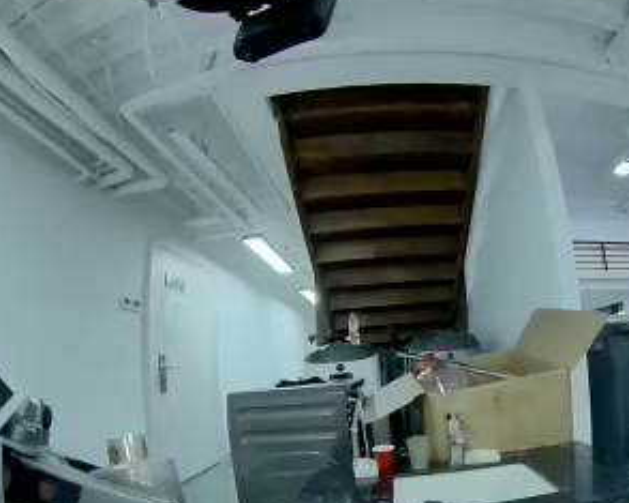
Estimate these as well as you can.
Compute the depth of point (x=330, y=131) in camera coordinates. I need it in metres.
2.18 meters.

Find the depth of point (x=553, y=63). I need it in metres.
1.37 meters.

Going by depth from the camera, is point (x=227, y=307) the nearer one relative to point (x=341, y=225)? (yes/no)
No.

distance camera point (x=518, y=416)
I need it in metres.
0.85 meters.

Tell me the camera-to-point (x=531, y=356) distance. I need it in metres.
1.16 meters.

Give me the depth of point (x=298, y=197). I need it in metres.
2.35 meters.

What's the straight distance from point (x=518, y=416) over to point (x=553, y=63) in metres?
1.78 meters.

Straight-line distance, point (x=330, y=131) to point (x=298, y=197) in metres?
0.49 meters.

